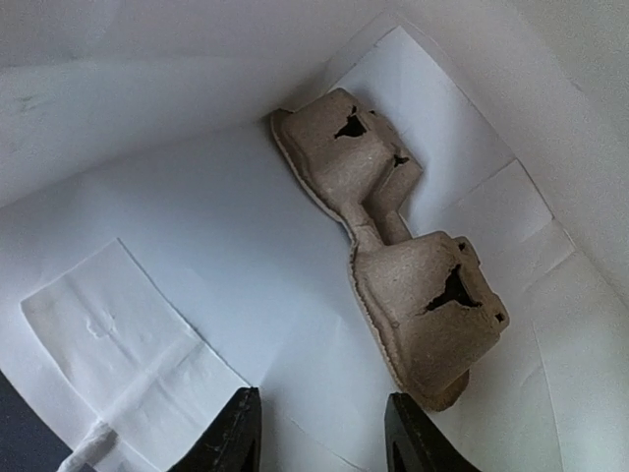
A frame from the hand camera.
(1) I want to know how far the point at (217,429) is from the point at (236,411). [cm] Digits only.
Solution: 1.0
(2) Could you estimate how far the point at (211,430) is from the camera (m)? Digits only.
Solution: 0.070
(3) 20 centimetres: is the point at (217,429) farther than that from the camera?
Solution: No
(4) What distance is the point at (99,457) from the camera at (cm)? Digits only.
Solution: 5.9
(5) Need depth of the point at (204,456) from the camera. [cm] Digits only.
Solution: 5.9
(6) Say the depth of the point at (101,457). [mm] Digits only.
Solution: 59
